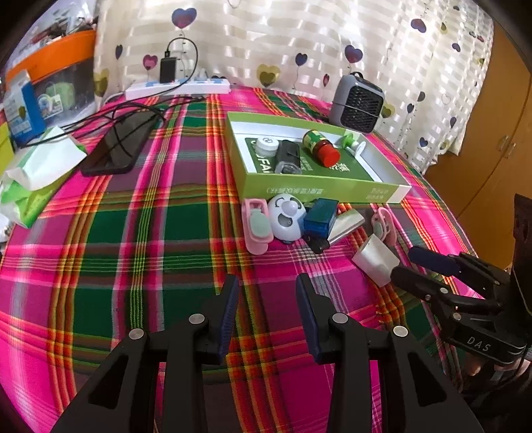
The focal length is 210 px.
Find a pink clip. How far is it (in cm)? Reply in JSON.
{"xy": [256, 226], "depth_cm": 14.6}
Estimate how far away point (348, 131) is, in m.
0.31
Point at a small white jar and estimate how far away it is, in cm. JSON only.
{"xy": [268, 145], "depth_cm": 22.9}
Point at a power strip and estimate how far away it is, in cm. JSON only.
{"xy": [176, 88], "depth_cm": 35.6}
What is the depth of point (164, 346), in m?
0.06
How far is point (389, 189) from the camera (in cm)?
22.3
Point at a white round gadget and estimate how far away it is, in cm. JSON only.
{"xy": [288, 216], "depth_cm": 16.5}
